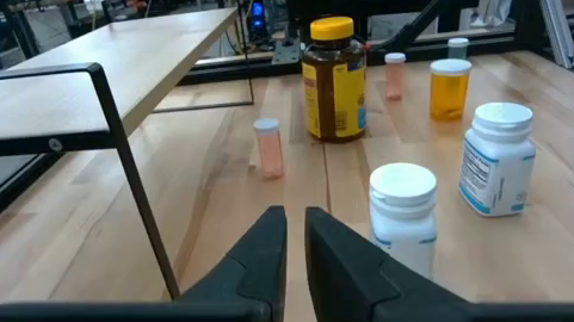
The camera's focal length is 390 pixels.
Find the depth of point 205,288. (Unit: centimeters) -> 6.2 cm
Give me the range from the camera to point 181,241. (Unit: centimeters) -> 34.5 cm
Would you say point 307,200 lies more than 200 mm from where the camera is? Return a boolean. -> true
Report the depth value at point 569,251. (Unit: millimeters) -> 302 mm
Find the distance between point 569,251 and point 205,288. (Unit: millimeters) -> 331 mm
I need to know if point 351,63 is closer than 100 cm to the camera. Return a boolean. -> true
